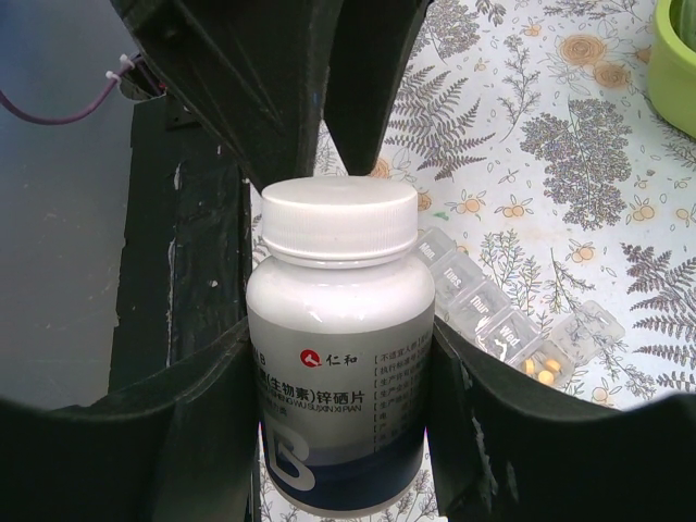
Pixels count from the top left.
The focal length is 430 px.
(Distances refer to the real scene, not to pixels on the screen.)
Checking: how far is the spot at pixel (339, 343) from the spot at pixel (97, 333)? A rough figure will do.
That's roughly 37 cm.

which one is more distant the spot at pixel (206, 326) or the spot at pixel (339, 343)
The spot at pixel (206, 326) is further away.

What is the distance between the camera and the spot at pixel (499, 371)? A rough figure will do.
Close to 9 cm.

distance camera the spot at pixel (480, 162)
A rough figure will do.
I'd say 37 cm.

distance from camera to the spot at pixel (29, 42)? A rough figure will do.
The spot at pixel (29, 42) sits about 58 cm away.

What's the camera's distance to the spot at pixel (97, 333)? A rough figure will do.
38 cm.

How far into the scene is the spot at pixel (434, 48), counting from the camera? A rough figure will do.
The depth is 44 cm.

